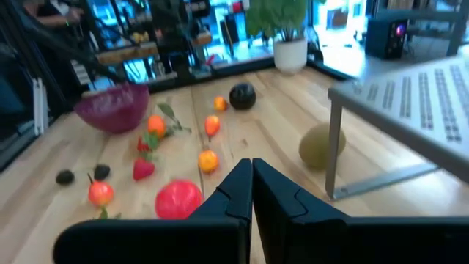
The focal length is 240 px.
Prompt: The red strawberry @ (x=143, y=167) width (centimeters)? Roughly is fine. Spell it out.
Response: Three centimetres

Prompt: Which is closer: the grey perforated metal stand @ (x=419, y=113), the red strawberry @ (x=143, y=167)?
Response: The grey perforated metal stand

